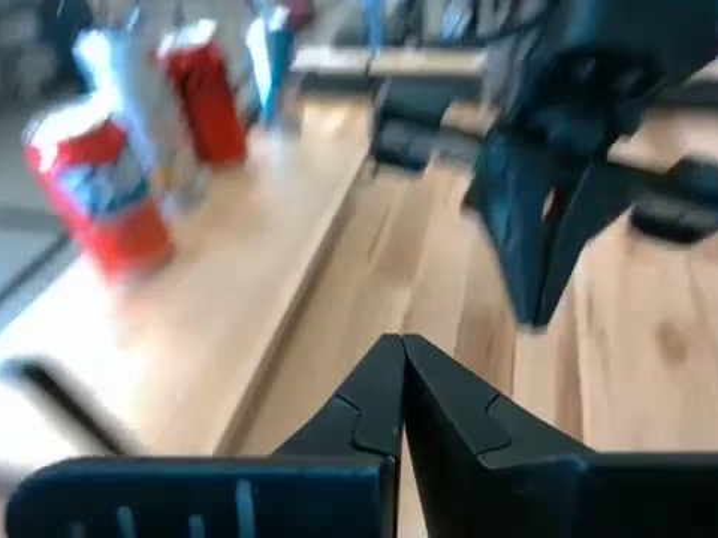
1. Find the distance between the surface at (181, 69) and the camera. (in centimeters)
It's roughly 41.7 cm from the lens.
2. Is the surface at (53, 251) at a shallower depth than the surface at (513, 332)?
no
3. Hey, which is nearer the camera, the surface at (65, 389) or the surface at (90, 124)?
It's the surface at (65, 389).
4. Quick one: depth of the surface at (696, 135)? (in centimeters)
58.0 cm.
